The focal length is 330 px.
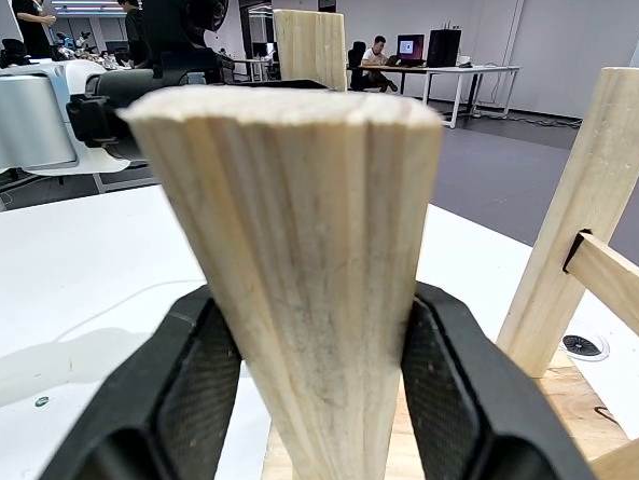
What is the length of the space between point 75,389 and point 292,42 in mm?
302

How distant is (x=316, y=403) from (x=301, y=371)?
1.3cm

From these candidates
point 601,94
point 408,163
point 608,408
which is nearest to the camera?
point 408,163

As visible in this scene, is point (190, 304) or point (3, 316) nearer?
point (190, 304)

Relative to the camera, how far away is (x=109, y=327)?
0.324 m

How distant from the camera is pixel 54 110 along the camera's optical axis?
0.619 feet

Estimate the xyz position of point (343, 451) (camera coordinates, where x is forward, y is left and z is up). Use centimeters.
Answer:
(9.5, -0.7, -6.4)

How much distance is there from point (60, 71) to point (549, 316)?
1.101 ft

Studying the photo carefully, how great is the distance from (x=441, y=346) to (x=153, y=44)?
20.4 cm

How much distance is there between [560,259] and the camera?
20.4cm

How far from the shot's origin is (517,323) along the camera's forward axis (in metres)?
0.230

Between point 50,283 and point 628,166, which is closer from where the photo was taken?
point 628,166

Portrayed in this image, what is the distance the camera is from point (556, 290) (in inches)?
8.43

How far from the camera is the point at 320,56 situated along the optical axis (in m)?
0.178

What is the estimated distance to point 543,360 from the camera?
0.241 m

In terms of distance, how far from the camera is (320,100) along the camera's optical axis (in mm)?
55

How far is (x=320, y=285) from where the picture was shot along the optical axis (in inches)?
2.53

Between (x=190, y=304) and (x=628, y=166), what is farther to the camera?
(x=628, y=166)

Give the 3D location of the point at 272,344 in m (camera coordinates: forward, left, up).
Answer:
(0.074, 0.011, -0.024)

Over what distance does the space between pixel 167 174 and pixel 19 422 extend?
0.304 m

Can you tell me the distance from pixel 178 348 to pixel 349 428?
5.6cm

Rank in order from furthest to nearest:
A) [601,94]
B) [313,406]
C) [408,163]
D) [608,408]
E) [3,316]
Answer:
[3,316]
[608,408]
[601,94]
[313,406]
[408,163]

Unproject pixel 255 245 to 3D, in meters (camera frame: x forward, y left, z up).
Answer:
(0.061, 0.012, -0.001)
